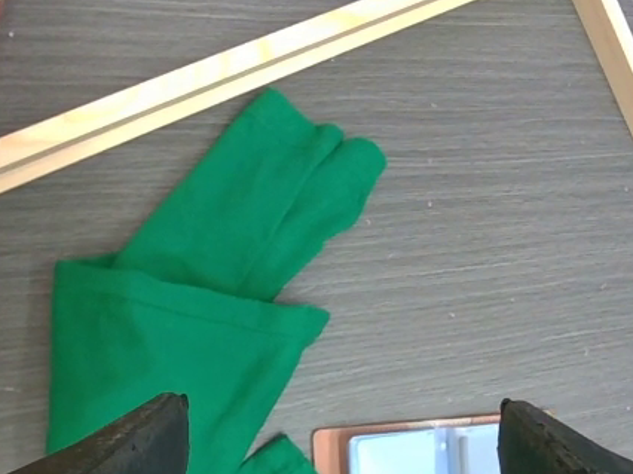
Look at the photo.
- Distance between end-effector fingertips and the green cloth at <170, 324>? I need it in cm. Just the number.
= 18.6
